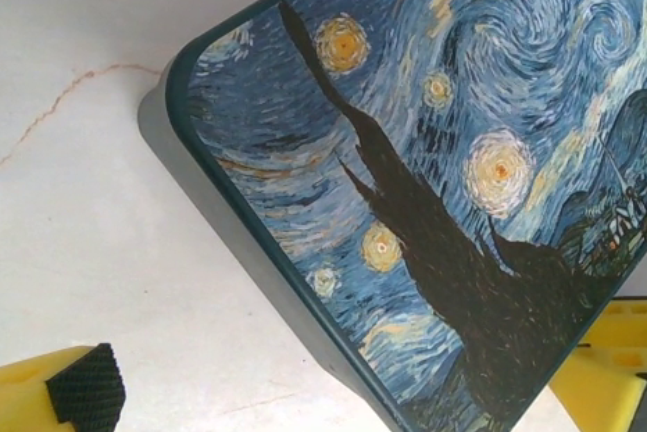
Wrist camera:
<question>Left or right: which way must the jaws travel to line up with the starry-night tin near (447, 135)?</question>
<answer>right</answer>
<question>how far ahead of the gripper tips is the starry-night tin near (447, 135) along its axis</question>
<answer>5.9 cm</answer>
